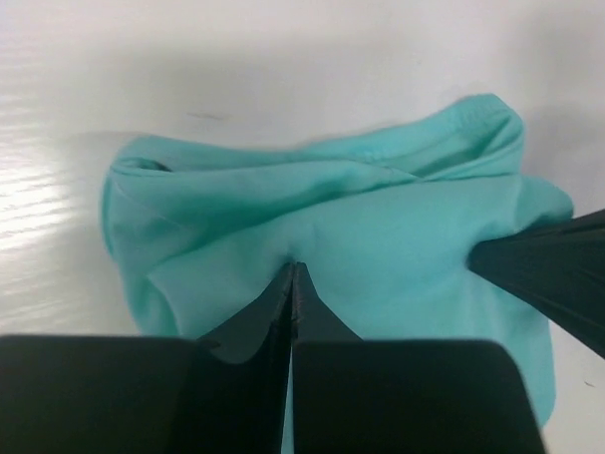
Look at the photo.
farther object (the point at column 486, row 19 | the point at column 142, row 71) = point at column 486, row 19
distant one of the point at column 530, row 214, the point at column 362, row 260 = point at column 530, row 214
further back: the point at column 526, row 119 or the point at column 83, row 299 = point at column 526, row 119
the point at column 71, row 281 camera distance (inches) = 5.4
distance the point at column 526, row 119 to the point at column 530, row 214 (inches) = 3.1
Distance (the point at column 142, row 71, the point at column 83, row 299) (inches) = 3.3
